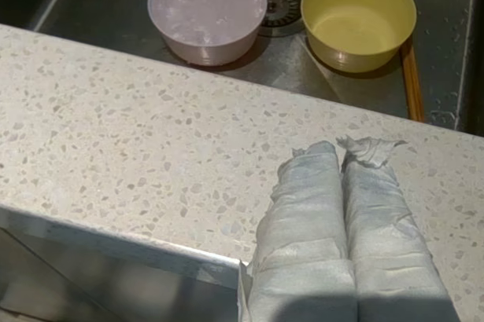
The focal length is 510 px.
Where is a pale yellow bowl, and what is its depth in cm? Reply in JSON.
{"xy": [357, 5], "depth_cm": 56.7}
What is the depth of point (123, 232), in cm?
21.6
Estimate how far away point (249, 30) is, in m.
0.519
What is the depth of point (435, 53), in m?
0.554
